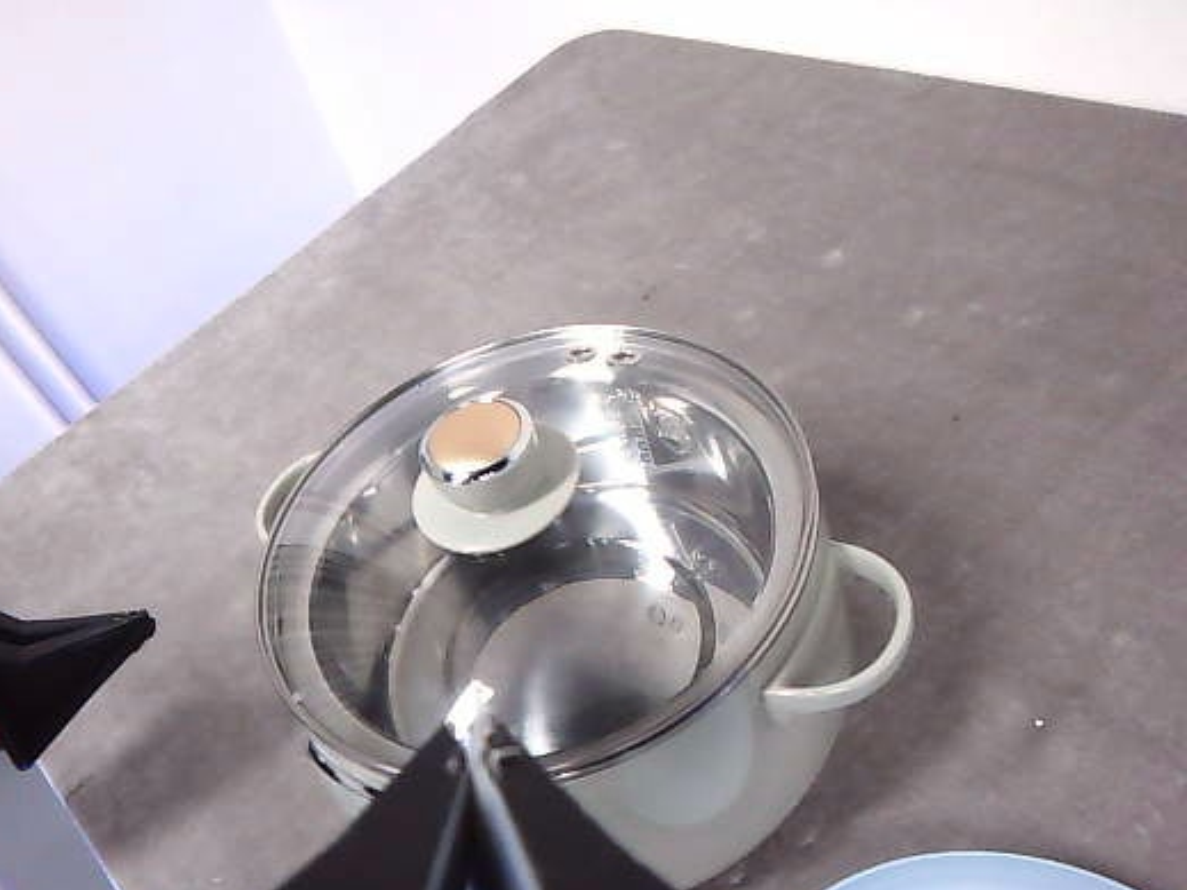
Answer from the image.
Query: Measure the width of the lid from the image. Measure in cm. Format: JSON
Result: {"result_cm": 22.8}
